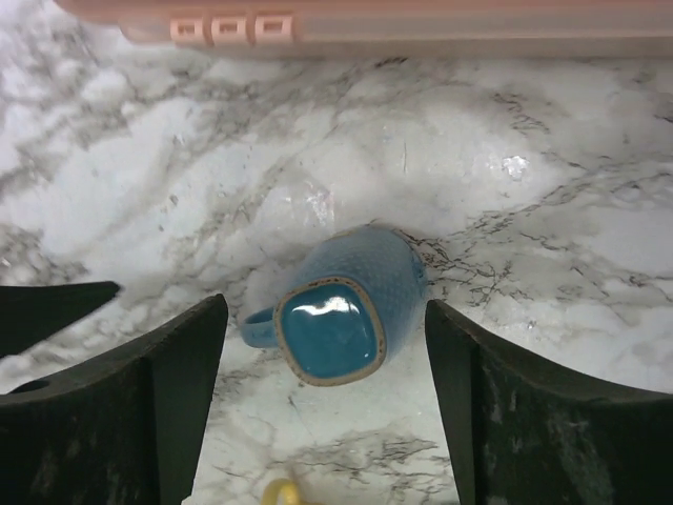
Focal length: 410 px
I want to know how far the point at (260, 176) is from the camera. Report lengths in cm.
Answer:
Close to 29.5cm.
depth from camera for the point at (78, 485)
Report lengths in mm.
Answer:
Somewhere near 70mm.
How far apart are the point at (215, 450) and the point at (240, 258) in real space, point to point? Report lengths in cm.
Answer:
Around 16.5cm.
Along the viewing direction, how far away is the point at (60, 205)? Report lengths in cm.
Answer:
Approximately 34.2cm.
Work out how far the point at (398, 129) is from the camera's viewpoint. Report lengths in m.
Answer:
Somewhere near 0.268m.
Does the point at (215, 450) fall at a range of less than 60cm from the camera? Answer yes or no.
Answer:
yes
